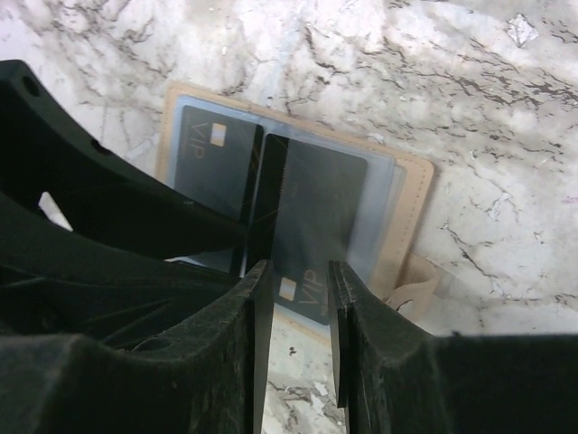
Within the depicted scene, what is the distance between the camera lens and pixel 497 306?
156 millimetres

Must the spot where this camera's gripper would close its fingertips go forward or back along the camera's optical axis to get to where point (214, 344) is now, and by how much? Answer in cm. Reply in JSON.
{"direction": "back", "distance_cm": 7.6}

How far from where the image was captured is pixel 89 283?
0.13 meters

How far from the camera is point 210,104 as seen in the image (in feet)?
0.69

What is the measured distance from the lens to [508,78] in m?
0.14

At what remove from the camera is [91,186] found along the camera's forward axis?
0.556 ft

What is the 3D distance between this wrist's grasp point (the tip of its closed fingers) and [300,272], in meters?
0.05

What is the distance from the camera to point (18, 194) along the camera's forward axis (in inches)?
6.29

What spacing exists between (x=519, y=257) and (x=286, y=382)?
0.471ft

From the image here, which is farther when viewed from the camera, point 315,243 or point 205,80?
point 205,80

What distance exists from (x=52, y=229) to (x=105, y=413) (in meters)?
0.11

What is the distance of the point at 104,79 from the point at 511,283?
272 mm

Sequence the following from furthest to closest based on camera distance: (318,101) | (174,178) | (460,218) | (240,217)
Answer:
(174,178), (240,217), (318,101), (460,218)

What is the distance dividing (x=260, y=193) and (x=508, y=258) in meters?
0.12

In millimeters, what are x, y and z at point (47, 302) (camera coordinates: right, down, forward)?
(-84, 30, 142)

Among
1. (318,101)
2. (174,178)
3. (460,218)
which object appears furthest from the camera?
(174,178)

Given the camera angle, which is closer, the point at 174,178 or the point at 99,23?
the point at 174,178

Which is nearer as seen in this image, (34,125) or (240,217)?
(34,125)

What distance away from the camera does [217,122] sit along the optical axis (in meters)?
0.21

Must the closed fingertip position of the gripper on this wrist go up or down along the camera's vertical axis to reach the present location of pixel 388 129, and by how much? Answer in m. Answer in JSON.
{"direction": "up", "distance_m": 0.058}

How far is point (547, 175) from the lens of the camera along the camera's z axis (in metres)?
0.14

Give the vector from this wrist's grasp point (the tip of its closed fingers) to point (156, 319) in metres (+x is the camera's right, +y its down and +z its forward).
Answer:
(-0.057, 0.021, 0.010)

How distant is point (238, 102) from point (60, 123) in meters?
0.08

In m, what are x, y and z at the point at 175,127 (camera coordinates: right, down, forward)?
(-0.063, -0.050, 0.224)

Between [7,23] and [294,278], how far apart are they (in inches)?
12.40

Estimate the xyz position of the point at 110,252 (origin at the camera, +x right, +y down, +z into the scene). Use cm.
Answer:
(-6.1, 1.2, 14.0)

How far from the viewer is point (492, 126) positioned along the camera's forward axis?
147 mm
